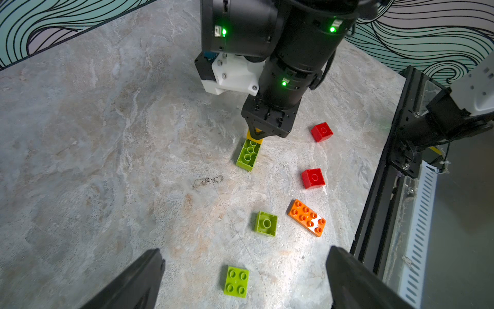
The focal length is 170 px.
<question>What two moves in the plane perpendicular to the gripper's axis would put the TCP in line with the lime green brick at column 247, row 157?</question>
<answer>right by 1 cm, down by 6 cm</answer>
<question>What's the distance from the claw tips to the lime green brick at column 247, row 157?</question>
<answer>24 cm</answer>
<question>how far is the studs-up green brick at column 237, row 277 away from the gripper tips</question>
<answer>20 cm</answer>
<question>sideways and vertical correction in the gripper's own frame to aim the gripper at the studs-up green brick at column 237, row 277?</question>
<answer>left by 1 cm, down by 18 cm</answer>
